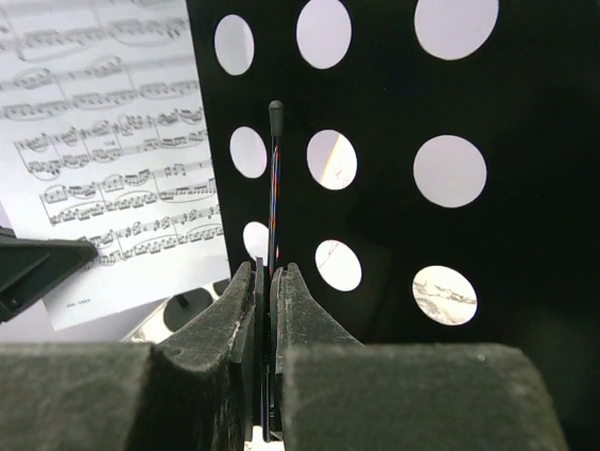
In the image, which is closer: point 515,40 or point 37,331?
point 515,40

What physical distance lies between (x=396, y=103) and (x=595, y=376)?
0.09 meters

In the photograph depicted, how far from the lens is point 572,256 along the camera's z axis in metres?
0.11

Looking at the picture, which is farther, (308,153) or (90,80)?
(90,80)

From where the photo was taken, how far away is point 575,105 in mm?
95

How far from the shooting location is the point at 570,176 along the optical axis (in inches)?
3.93

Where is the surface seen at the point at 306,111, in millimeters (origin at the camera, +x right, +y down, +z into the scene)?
(2, -40, 145)

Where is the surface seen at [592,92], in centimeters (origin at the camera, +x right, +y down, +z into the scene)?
(6.5, -3.0, 9.2)

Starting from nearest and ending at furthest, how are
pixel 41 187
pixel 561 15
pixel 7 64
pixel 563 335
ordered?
pixel 561 15, pixel 563 335, pixel 7 64, pixel 41 187

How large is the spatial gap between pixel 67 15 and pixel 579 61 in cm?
31.4

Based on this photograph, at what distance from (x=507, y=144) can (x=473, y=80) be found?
0.02 m

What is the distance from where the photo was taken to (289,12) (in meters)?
0.14

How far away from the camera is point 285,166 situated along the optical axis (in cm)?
15.9

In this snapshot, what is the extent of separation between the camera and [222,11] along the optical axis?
0.15 metres

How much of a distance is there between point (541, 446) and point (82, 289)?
0.39 metres

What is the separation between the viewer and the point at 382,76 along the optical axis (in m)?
0.12

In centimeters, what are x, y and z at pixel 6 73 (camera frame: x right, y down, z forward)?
(-21.1, -10.9, 29.0)

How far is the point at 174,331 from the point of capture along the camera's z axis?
0.09 meters

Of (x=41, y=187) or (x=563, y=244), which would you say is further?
(x=41, y=187)

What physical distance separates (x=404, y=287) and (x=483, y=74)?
7.3 centimetres

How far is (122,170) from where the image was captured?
0.34 m

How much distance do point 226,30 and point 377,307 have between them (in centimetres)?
11.9

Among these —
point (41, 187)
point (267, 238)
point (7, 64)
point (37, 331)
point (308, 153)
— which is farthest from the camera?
point (37, 331)
